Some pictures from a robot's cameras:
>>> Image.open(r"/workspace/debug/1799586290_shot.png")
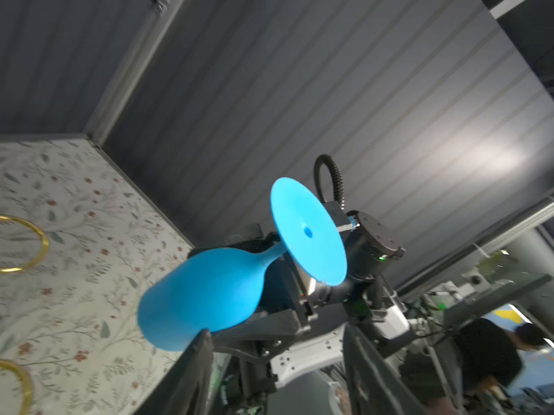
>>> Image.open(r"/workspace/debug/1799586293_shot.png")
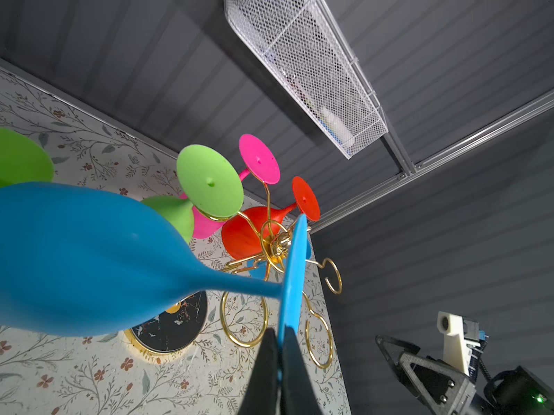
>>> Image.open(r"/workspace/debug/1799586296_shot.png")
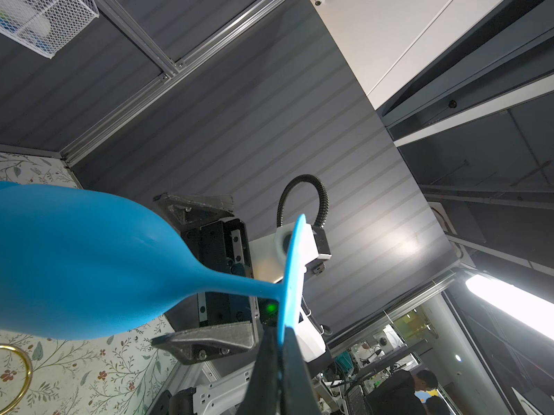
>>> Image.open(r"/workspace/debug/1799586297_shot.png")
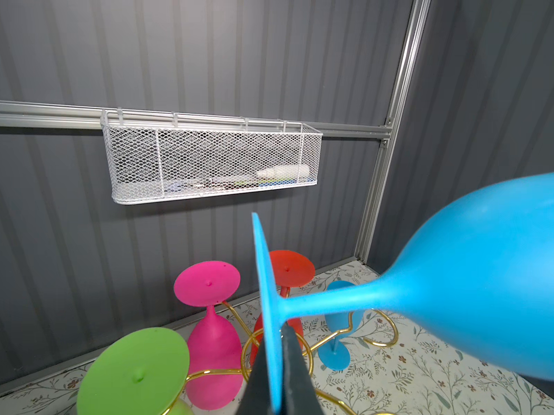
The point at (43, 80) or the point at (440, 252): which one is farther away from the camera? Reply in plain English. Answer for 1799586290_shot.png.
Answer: The point at (440, 252) is the more distant one.
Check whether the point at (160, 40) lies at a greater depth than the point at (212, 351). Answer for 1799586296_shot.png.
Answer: yes
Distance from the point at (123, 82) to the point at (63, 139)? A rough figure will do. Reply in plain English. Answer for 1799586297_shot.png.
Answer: Approximately 5 inches.
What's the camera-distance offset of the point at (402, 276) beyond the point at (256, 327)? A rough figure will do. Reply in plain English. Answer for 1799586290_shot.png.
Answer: Just about 21 inches.
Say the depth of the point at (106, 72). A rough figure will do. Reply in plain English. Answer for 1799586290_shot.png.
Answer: Somewhere near 25 inches.
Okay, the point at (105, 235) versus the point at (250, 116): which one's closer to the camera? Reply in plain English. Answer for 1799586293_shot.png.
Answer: Looks like the point at (105, 235).
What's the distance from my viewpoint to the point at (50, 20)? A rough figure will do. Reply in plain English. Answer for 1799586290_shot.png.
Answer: It's 18 inches away.
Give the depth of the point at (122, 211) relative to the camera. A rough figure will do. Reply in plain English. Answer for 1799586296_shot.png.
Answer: Its depth is about 5 inches.
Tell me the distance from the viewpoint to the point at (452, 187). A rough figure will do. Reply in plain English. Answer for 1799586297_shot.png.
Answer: I'd say 26 inches.
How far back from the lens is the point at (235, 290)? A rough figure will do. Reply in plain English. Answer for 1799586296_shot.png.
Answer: I'd say 4 inches.
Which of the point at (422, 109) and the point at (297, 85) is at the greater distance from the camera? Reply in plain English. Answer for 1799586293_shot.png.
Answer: The point at (422, 109), by depth.
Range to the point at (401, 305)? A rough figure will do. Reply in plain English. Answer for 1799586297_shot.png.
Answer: Depth: 3 inches.
